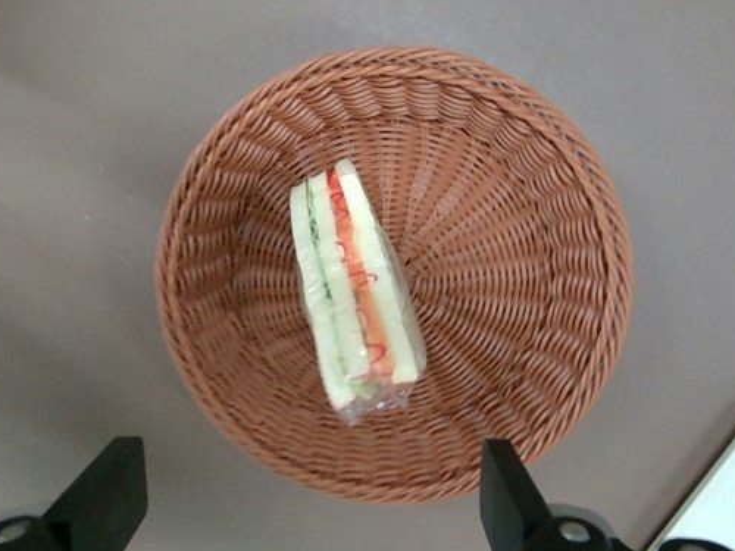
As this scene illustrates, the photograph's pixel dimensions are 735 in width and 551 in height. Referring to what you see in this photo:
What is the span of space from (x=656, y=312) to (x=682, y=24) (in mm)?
190

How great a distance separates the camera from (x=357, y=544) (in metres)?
0.461

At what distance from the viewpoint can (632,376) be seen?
41.6cm

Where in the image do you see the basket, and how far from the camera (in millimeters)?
[532,197], 374 millimeters

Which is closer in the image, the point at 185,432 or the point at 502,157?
the point at 502,157

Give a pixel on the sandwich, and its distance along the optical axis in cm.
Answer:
(355, 299), 30.8 cm

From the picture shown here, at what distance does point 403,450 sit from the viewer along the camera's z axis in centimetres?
40.5

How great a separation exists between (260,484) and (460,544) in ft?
0.544

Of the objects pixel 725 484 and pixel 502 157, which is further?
pixel 725 484

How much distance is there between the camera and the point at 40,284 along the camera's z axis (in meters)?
0.418

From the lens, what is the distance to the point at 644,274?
39.8 centimetres

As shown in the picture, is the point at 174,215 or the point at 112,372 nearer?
the point at 174,215

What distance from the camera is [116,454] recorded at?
0.134m

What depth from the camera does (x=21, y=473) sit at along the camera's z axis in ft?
1.501

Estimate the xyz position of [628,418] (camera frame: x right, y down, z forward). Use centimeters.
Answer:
(19.3, 10.5, 42.4)

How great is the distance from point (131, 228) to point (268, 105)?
0.503ft

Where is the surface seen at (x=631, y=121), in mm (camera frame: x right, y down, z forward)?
(173, -101, 373)

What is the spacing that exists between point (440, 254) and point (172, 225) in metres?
0.173

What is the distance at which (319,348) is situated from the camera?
0.302 metres
